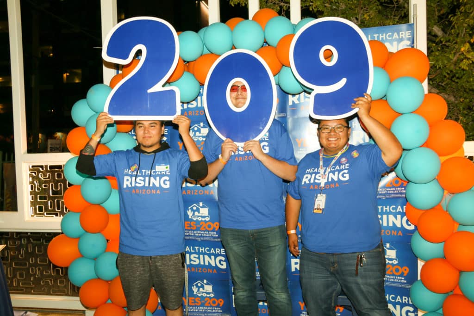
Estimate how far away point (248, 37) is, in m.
2.625
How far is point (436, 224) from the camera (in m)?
2.326
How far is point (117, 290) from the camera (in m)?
2.703
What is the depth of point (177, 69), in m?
2.732
